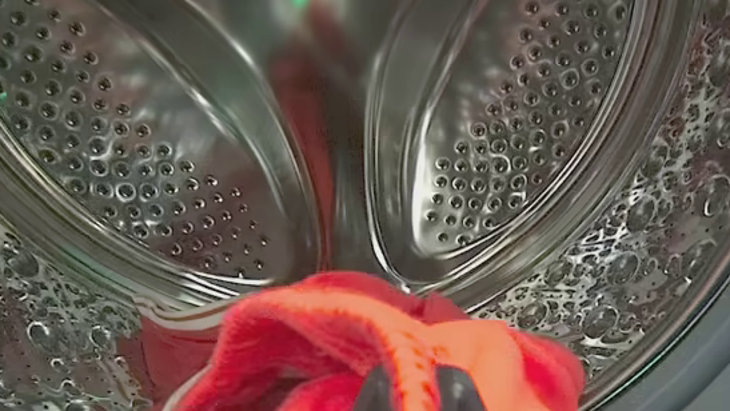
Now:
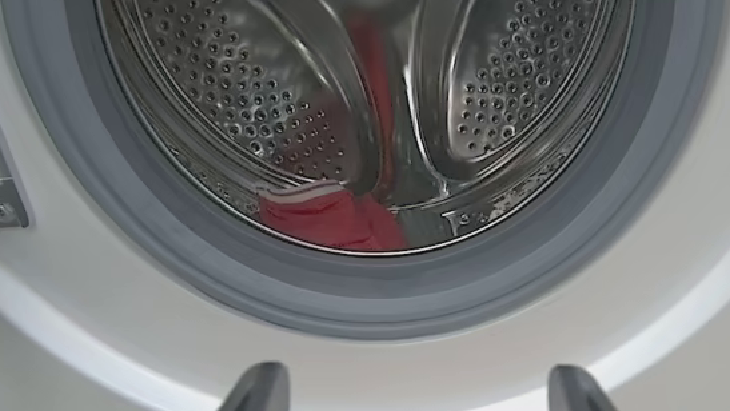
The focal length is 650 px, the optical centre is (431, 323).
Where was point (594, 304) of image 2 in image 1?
out of view
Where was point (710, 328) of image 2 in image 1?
out of view
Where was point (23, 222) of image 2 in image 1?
out of view
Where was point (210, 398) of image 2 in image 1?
out of view
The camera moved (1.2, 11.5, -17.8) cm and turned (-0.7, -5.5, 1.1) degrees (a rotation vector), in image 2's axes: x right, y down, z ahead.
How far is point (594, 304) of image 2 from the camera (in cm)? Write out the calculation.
In image 1: out of view, so can't triangulate
Estimated depth ≈ 38.0 cm
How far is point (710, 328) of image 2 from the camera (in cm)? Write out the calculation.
In image 1: out of view, so can't triangulate
Estimated depth ≈ 37.3 cm
